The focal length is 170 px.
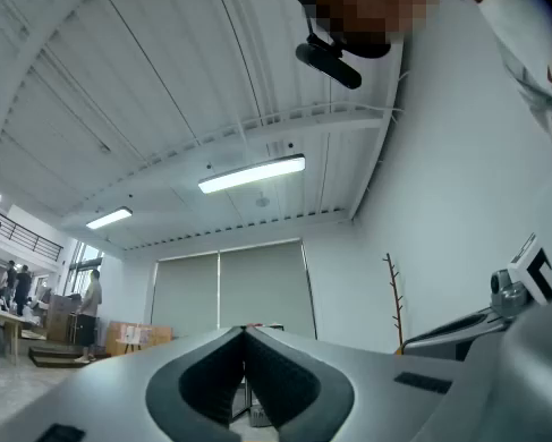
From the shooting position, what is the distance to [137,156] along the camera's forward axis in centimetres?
161.5

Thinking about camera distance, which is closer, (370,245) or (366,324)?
(366,324)

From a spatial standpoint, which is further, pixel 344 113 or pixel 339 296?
pixel 339 296

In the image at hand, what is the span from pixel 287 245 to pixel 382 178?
198.3cm

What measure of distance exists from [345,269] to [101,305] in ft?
19.019

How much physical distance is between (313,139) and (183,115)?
4.626 feet

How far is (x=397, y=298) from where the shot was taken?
2074 mm

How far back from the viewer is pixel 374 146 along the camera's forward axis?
78.88 inches

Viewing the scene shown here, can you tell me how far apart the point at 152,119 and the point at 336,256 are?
10.782ft

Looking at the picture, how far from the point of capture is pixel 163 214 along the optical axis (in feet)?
8.589

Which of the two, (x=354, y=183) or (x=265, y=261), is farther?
(x=265, y=261)

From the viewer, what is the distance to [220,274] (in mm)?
3212

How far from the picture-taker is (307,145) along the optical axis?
6.579ft

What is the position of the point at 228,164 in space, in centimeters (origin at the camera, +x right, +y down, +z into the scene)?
(-56.7, -70.8, 204.8)

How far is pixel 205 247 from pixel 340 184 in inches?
108.70

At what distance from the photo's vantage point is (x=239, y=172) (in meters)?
1.731

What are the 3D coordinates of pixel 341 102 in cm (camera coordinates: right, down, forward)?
(70.4, -120.9, 161.8)

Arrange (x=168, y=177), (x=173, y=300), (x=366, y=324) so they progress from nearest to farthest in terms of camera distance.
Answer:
(x=168, y=177)
(x=366, y=324)
(x=173, y=300)

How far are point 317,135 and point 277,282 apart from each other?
2.445 m

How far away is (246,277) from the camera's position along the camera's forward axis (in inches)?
124.63

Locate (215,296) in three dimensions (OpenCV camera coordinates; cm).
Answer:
(-114.7, 147.9, 301.0)

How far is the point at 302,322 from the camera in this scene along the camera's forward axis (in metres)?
2.705

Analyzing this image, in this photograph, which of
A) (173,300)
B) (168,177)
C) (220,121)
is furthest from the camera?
(173,300)
